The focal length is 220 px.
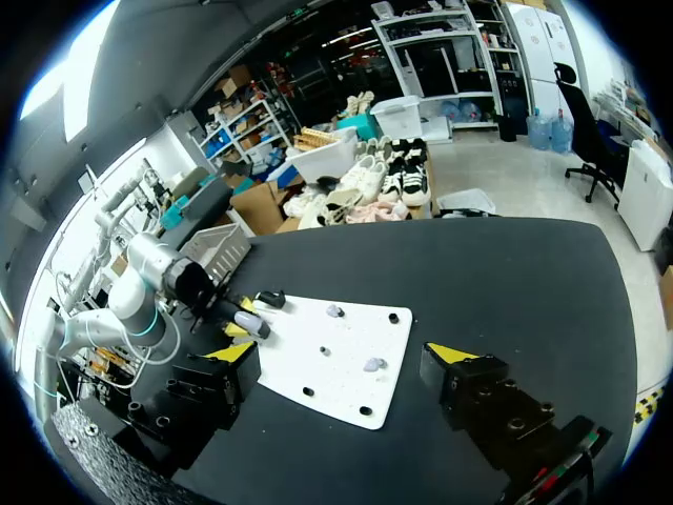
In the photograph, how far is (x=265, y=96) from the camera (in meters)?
2.527

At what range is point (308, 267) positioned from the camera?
16.80 inches

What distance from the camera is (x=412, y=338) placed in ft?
0.839

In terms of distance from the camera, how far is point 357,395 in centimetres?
22.8

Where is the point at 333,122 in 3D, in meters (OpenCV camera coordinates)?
(-0.053, -1.025, 1.372)

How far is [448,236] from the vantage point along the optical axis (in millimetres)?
336

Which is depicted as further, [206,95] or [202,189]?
[206,95]

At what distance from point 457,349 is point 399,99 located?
1593mm

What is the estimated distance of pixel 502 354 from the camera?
0.623 ft

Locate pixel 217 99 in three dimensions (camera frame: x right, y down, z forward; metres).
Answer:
(-2.522, -3.354, 3.050)

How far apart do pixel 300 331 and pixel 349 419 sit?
6.02 inches

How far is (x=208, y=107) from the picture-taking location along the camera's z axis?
10.653ft

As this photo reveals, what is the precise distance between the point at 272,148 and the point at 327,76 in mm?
1562

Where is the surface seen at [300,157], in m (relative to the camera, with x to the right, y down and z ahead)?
(-0.239, -0.625, 1.177)

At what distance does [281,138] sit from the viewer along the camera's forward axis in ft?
10.625

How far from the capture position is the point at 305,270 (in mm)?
424

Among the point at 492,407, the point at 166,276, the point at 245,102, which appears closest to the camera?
the point at 492,407

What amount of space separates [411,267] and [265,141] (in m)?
3.752

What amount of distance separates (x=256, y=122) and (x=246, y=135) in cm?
37.6

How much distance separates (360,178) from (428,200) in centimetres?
32.7

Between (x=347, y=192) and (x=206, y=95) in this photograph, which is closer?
(x=347, y=192)

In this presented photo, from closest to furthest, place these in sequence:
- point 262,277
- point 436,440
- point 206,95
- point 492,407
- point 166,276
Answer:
point 492,407 < point 436,440 < point 166,276 < point 262,277 < point 206,95

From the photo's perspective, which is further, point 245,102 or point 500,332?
point 245,102
